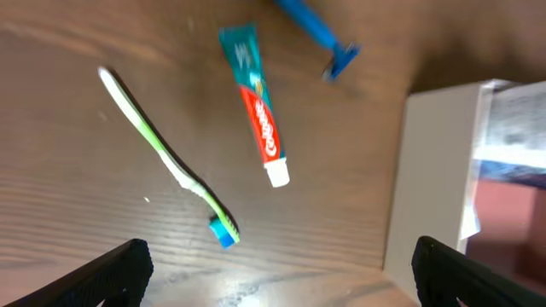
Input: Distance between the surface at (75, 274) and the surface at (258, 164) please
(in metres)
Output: 0.200
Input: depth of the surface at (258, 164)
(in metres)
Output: 0.264
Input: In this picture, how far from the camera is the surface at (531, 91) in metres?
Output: 0.184
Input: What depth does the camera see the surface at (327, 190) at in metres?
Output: 0.280
